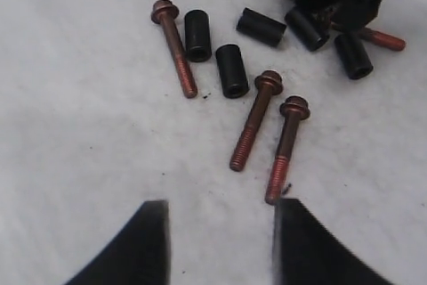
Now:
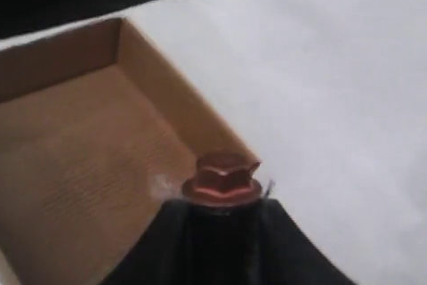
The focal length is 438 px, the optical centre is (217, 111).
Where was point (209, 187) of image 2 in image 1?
moved
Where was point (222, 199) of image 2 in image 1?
out of view
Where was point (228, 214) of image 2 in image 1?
out of view
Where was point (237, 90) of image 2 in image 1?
out of view
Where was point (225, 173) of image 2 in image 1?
out of view
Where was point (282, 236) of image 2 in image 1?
on the gripper
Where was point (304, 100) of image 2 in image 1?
out of view
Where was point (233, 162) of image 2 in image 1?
out of view
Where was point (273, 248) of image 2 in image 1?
on the gripper
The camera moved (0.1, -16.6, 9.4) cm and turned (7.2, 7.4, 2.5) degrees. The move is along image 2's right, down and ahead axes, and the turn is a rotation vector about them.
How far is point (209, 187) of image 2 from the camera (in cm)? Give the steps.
Same point in image 1: it moved, so can't triangulate
Depth by eye ≈ 10.6 cm
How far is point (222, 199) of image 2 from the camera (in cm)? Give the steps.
Same point in image 1: out of view, so can't triangulate
Depth by eye ≈ 10.2 cm
